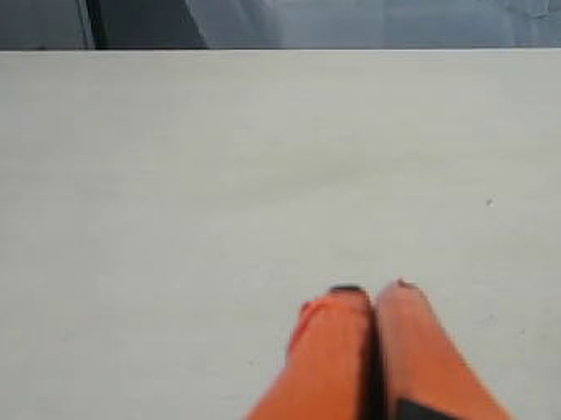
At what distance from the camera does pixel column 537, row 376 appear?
~36.3 cm
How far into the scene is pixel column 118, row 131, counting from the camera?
~57.5 cm
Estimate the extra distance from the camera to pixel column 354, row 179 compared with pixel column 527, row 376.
~14.0 cm
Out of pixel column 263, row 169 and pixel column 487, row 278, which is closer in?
Pixel column 487, row 278
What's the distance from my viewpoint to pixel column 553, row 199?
~47.1 cm
